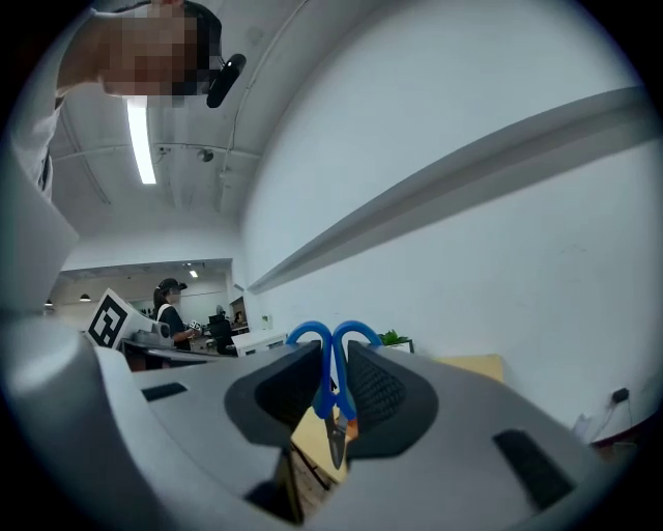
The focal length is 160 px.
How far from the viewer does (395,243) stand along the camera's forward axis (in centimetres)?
74.9

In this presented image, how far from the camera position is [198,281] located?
4212mm

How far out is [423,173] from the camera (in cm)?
49.6

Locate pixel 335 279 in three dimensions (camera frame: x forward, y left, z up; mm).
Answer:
(1105, -12, -101)

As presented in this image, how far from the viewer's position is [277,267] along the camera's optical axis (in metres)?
1.567

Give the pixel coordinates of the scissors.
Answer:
(333, 363)

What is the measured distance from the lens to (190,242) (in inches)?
99.38

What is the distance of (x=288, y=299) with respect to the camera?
5.664 ft

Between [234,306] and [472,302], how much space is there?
5697mm

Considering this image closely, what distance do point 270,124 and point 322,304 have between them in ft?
7.185

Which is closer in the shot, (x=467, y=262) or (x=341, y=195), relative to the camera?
(x=467, y=262)

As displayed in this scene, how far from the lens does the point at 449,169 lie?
0.476 meters

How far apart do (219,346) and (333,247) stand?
333.2 cm

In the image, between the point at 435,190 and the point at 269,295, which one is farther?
the point at 269,295

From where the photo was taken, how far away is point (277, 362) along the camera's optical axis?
0.070 m

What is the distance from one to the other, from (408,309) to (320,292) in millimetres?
717

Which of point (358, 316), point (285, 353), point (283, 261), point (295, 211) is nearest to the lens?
point (285, 353)

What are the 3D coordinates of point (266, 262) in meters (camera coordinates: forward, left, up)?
(1.739, 0.776, 0.028)
